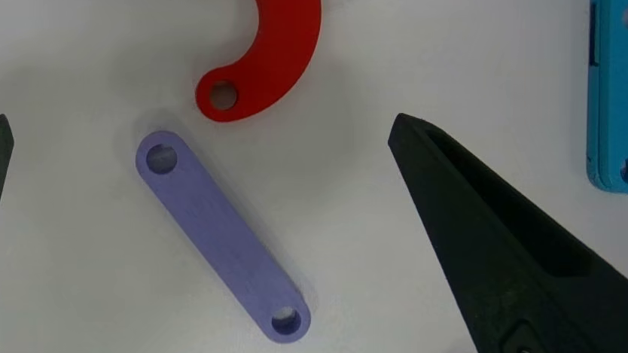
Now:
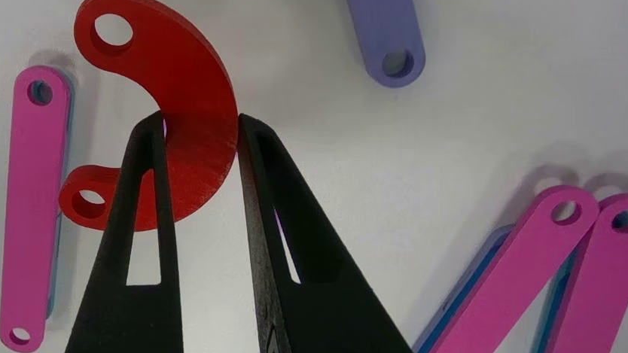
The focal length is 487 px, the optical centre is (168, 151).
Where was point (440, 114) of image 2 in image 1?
[347, 344]
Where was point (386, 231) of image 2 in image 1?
out of view
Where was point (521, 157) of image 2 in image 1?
out of view
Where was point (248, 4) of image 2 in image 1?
[135, 298]
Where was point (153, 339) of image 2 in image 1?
on the gripper
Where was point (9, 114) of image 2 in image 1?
out of view
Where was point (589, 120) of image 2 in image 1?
hidden
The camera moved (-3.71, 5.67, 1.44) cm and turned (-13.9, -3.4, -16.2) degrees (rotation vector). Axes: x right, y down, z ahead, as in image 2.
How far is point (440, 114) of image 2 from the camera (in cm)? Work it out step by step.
Same point in image 1: (347, 344)
Lens distortion: small
Without the rotation = (347, 344) rotated by (13.9, 3.4, 16.2) degrees = (323, 264)
Parallax in y = 264 - 114 = 150 px
Pixels from centre = 264 - 151 = 113 px
Depth = (focal length × move down - pixels from centre × move ahead) / parallax = (487 × 5.67 - 113 × 1.44) / 150 = (2761.29 - 162.72) / 150 = 2598.57 / 150 = 17.3 cm
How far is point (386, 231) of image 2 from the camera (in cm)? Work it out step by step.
Same point in image 1: out of view, so can't triangulate
Estimated depth ≈ 18.8 cm
